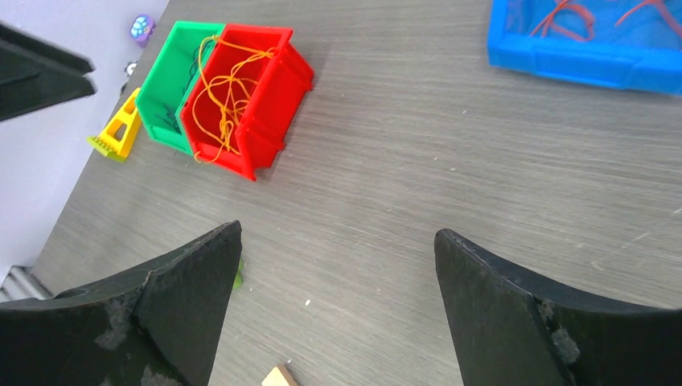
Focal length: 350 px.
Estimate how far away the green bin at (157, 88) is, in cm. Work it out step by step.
Physical span: about 18.1 cm
Edge pixels: (160, 142), (189, 22)
Span in pixels = sqrt((189 - 160)^2 + (142 - 22)^2) = 123 px
Depth = focal length * physical span / span in pixels = 350 * 18.1 / 123 = 51.5 cm
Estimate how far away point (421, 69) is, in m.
0.40
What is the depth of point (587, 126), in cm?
30.5
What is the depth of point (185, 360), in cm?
9.9
